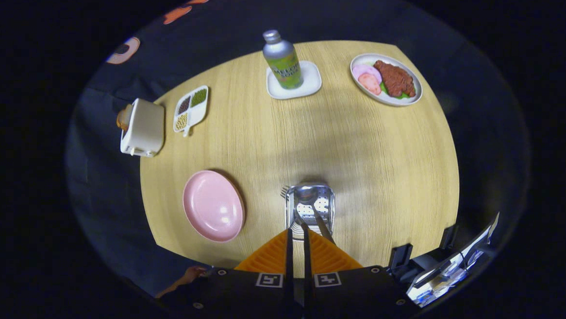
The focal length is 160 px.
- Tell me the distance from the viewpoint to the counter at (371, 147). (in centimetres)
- 30.2 centimetres
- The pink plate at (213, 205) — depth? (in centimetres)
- 37.9 centimetres
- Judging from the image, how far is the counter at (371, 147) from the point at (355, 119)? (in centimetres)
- 8.0 centimetres
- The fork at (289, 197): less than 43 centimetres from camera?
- Yes
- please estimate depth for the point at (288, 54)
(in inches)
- 9.0 inches
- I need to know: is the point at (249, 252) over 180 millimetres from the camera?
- Yes
